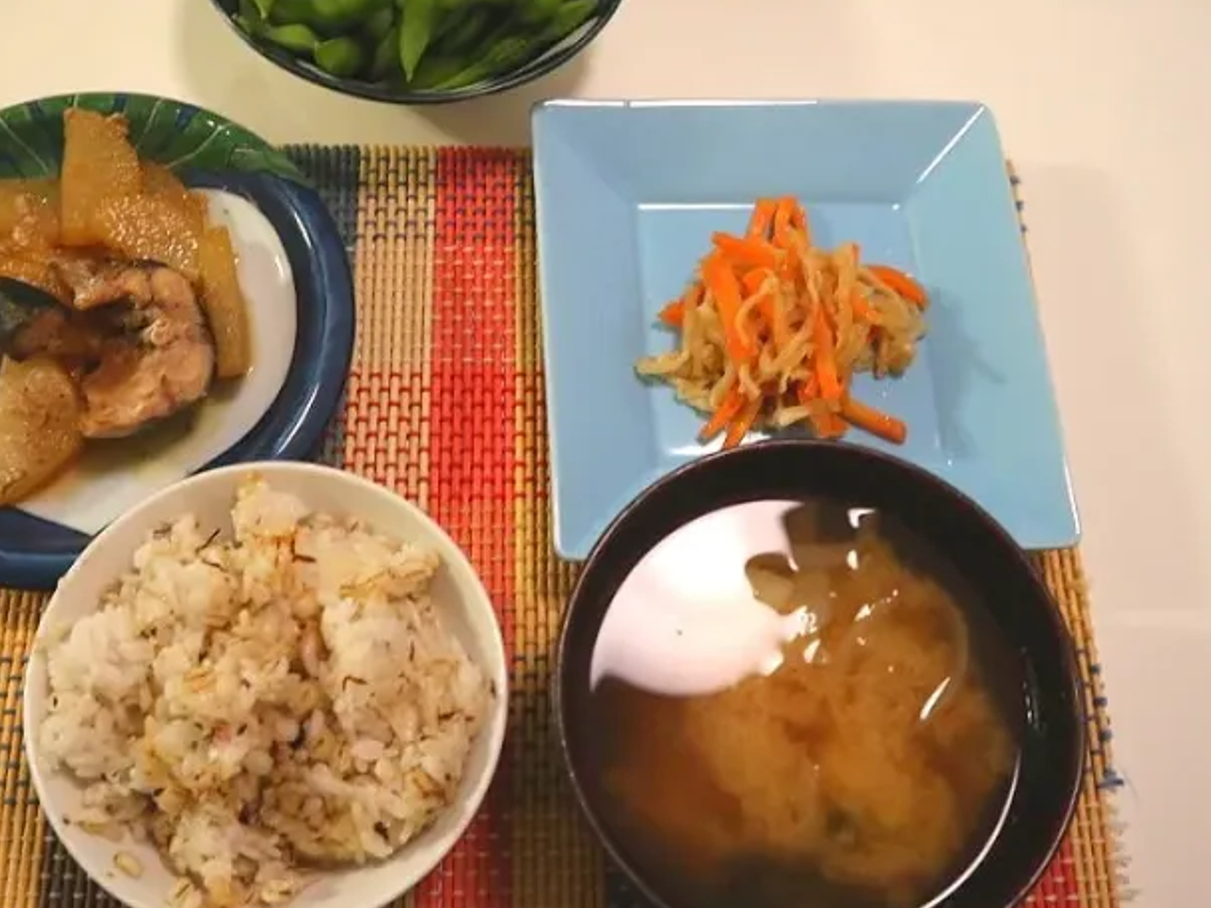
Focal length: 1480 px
[request] Is the breadth of the white rice bowl at x=263, y=701 smaller than 30 cm?
[reply] Yes
[request] Could you tell me the width of the light blue square plate at x=847, y=192?
[reply] 16.0 cm
